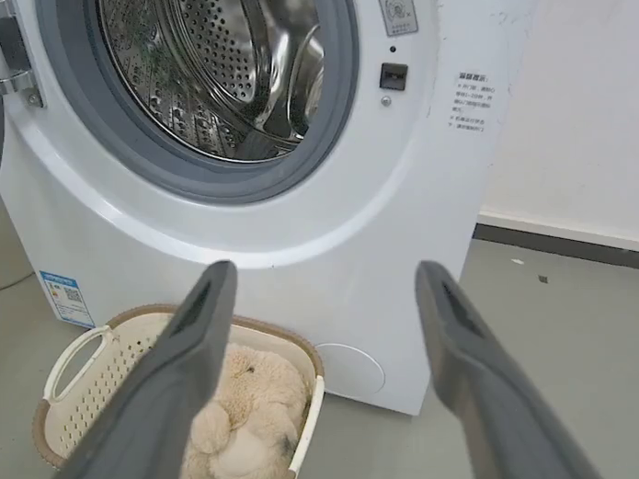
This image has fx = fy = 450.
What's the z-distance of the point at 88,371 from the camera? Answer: It's roughly 54.2 cm from the lens.
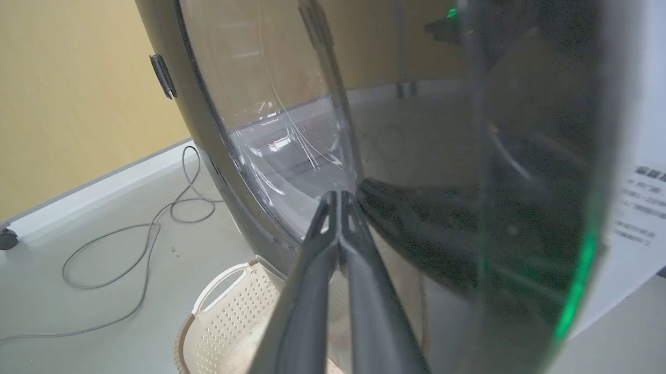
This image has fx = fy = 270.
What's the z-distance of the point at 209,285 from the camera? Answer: It's roughly 46.2 cm from the lens.
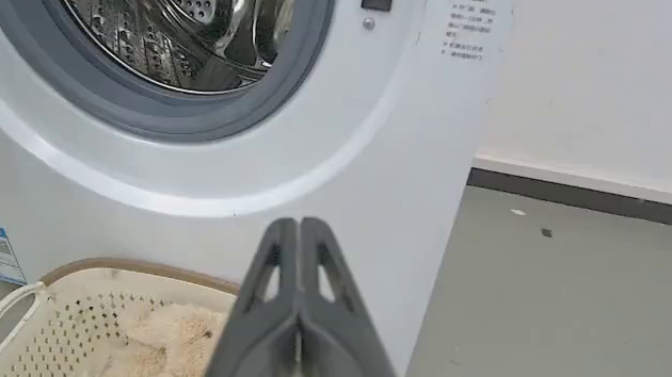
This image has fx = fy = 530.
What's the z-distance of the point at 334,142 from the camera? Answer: It's roughly 47.1 cm from the lens.
